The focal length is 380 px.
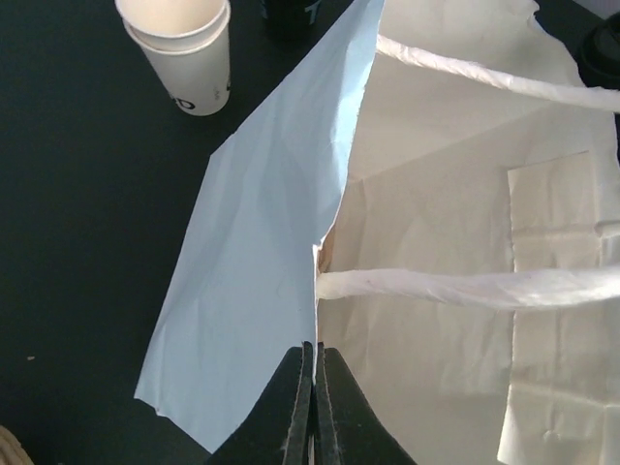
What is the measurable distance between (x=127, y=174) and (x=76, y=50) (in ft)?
0.56

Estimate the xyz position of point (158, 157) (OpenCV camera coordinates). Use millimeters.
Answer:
(-161, -82, 397)

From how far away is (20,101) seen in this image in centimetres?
40.3

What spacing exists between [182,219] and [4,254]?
0.17 metres

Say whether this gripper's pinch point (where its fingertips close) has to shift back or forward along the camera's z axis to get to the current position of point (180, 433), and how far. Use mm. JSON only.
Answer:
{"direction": "forward", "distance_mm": 232}

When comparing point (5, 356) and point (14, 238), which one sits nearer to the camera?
point (5, 356)

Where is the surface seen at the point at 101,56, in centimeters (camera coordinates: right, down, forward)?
(-23.8, -20.3, 42.6)

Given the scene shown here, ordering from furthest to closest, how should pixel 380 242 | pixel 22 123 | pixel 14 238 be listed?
pixel 22 123 → pixel 14 238 → pixel 380 242

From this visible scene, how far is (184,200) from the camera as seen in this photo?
15.22 inches

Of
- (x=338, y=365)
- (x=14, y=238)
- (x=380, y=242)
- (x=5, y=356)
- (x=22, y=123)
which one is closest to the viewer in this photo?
(x=338, y=365)

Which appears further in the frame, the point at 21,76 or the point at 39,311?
the point at 21,76

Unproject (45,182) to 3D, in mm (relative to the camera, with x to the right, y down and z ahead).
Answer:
(-269, -53, 380)

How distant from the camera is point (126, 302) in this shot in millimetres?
354

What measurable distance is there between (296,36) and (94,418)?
0.44 m

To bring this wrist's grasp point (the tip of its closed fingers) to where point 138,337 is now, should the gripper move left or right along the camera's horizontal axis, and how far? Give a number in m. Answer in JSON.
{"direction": "left", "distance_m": 0.159}

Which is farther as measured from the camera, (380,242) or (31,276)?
(31,276)

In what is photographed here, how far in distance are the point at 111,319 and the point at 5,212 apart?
15.4 cm

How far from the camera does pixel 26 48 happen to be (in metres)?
0.42

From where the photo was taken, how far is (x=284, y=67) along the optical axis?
440 millimetres

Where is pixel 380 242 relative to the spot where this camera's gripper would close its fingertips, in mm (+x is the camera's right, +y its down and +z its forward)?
(56, -27, 216)

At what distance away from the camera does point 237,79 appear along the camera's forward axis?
1.416 ft

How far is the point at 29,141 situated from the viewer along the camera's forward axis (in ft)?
1.28

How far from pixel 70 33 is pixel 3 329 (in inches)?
13.03

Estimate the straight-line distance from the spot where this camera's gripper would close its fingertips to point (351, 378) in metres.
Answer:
0.02

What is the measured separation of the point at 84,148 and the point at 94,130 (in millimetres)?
23

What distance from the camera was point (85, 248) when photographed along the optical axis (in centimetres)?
36.5

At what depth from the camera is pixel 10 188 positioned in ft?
1.23
